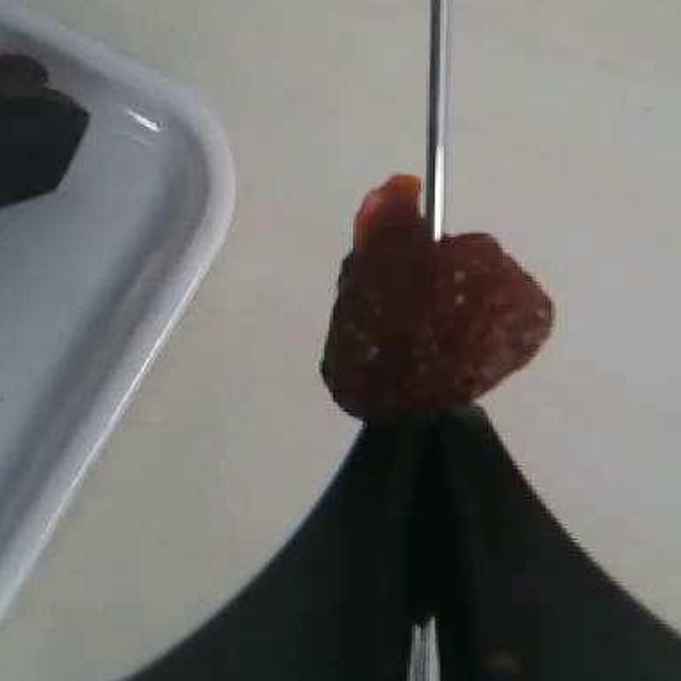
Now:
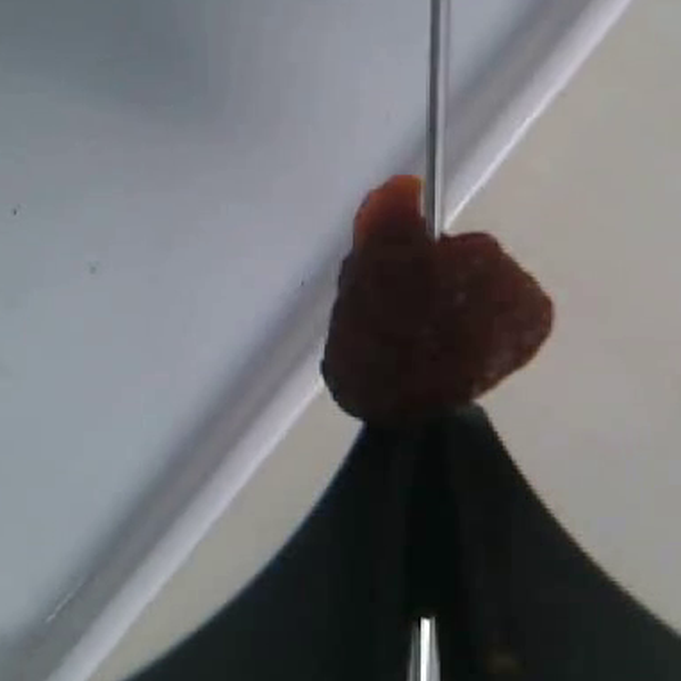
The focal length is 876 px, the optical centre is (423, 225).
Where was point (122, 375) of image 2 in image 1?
out of view
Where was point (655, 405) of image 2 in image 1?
hidden
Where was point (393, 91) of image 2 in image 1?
[3, 378]
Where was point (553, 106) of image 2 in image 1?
[159, 365]
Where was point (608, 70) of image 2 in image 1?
[204, 325]
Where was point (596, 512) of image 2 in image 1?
out of view
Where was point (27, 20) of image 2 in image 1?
out of view
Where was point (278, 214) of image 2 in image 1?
out of view
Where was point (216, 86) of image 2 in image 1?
out of view
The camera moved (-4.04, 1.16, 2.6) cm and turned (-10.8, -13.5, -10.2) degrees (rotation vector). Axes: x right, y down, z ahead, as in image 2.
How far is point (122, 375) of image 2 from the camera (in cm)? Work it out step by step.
In image 1: out of view, so can't triangulate
Depth ≈ 21.1 cm
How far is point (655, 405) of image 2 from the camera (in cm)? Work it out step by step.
In image 1: hidden, so can't triangulate
Depth ≈ 17.6 cm
